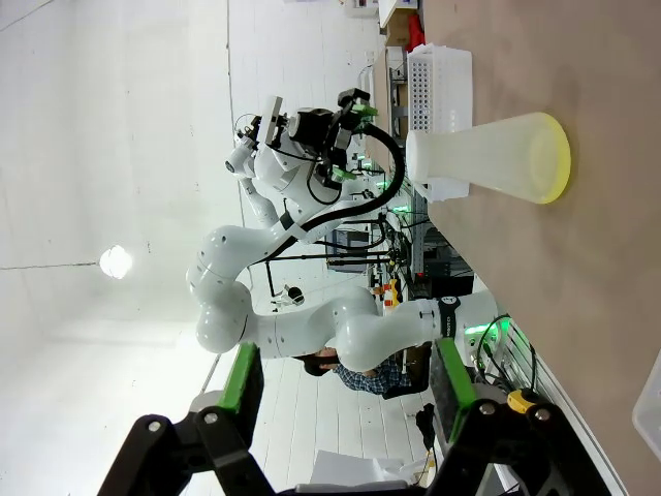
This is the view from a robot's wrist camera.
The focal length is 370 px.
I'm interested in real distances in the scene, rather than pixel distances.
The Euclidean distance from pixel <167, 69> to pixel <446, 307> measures 465 centimeters.
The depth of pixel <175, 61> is 398 centimeters.
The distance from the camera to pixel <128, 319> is 430 centimeters.
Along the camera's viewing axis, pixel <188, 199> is 466 centimeters out.
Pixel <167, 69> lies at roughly 401 centimeters from the camera.
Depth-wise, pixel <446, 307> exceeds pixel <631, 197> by 60 centimeters.
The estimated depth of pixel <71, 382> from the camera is 302 centimeters.
